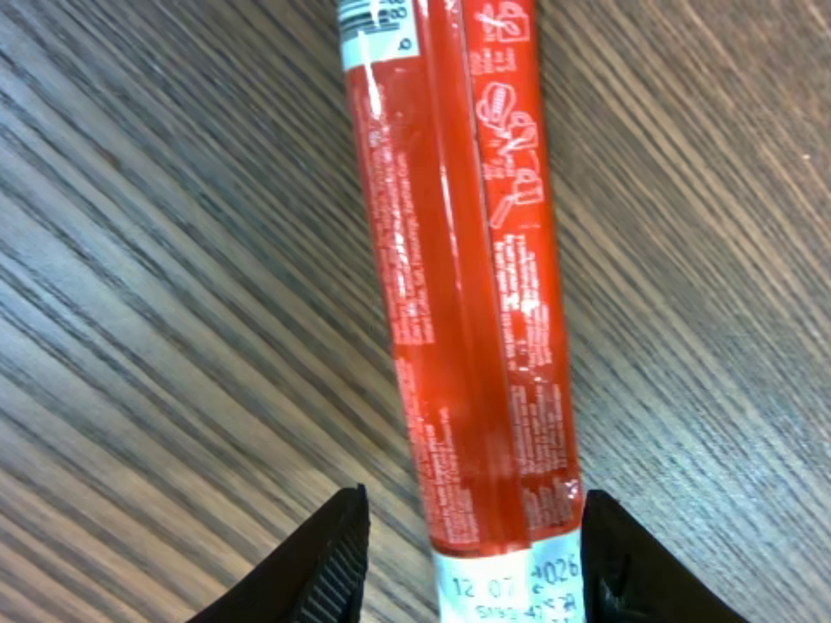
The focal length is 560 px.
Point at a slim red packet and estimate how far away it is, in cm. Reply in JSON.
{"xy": [438, 54], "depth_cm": 7.6}
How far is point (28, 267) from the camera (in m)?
0.097
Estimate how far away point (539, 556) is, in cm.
8.9
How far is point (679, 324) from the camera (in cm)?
10.3
